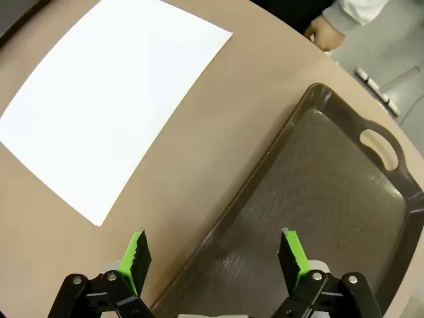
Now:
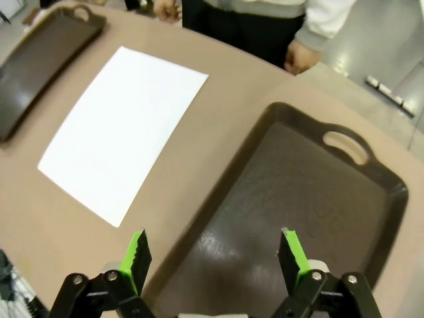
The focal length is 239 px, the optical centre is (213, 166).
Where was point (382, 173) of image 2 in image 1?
[407, 182]
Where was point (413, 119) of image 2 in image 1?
[396, 118]
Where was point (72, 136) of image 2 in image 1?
[43, 92]
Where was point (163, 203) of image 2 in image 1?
[166, 196]
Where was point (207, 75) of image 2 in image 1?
[230, 34]
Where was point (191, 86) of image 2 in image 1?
[212, 43]
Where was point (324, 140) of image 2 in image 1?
[360, 138]
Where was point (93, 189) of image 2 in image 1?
[67, 169]
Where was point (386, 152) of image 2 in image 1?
[408, 159]
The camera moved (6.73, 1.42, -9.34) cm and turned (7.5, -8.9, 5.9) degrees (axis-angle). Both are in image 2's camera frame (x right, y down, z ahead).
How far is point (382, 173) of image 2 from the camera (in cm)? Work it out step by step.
In image 1: (407, 182)
Lens distortion: too large to triangulate
Estimated depth ≈ 32.1 cm
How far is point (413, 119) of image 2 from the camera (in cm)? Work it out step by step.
In image 1: (396, 118)
Lens distortion: too large to triangulate
Estimated depth ≈ 140.3 cm
